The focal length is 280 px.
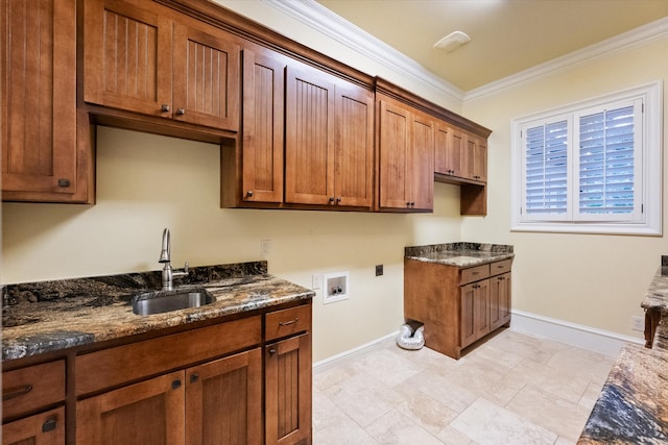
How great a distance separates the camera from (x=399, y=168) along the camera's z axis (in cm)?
252

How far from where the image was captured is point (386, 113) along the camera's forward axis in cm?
242

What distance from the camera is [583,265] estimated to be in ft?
9.43

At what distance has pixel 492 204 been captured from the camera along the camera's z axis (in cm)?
357

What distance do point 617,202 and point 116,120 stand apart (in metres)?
4.00

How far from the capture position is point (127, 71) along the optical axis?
4.38 feet

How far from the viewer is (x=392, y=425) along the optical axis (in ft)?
5.95

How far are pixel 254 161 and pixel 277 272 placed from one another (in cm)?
89

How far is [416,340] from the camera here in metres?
2.84

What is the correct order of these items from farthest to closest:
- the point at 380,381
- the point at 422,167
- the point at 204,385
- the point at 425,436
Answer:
1. the point at 422,167
2. the point at 380,381
3. the point at 425,436
4. the point at 204,385

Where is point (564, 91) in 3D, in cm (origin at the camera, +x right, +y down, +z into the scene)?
(245, -140, 300)

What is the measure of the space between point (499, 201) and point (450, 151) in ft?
3.47

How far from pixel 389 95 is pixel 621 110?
224cm

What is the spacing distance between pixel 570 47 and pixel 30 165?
13.8 ft

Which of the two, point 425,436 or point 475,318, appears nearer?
point 425,436

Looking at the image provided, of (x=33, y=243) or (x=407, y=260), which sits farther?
(x=407, y=260)

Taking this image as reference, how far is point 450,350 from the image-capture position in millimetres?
2662

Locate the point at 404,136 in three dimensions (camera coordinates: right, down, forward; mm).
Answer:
(642, -790, 2562)

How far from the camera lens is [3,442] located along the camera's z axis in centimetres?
89

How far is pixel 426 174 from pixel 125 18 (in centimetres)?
242

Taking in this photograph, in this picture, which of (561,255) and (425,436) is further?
(561,255)

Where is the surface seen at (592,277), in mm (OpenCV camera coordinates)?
(2598, 556, 2826)

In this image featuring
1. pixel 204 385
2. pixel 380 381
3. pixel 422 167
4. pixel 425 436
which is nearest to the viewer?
pixel 204 385
